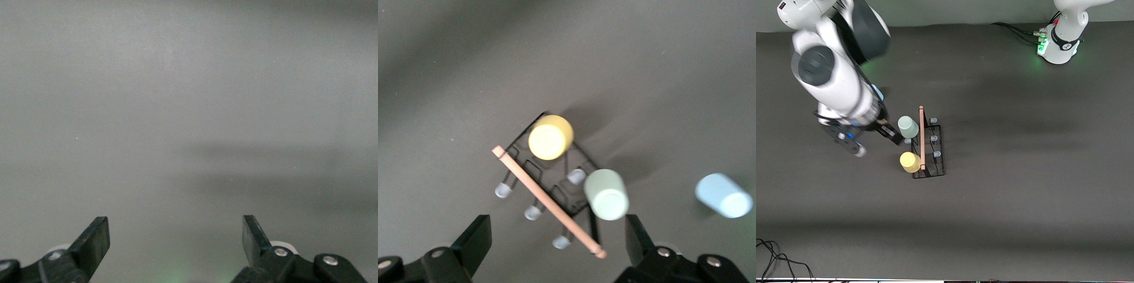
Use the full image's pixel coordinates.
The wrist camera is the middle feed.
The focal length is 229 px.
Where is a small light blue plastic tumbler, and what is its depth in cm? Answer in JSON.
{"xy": [723, 196], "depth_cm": 46.0}
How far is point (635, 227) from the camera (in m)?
0.129
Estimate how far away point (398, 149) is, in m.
0.512
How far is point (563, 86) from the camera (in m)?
0.484
